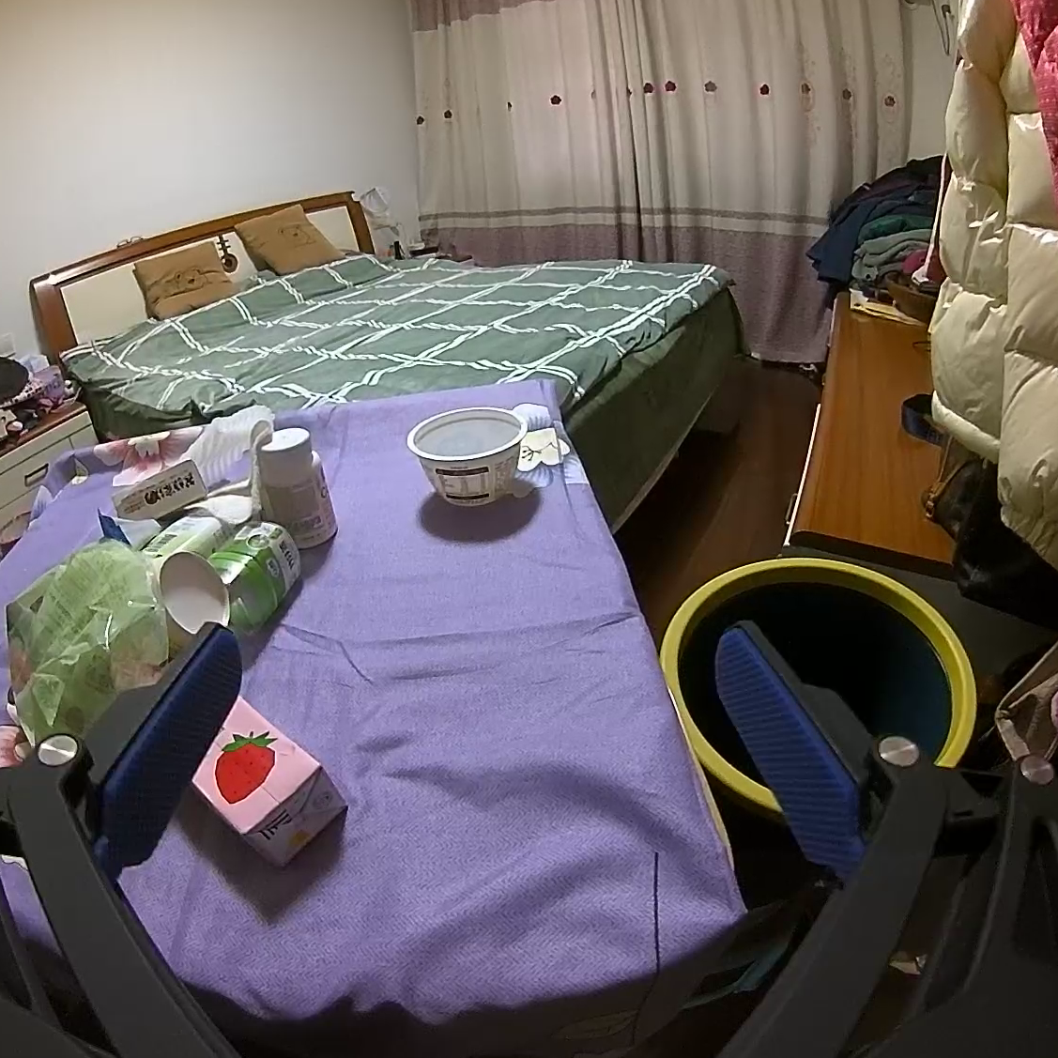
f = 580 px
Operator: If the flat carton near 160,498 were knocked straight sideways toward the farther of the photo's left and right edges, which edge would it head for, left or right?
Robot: right
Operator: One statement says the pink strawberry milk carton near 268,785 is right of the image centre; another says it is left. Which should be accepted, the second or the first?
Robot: the second
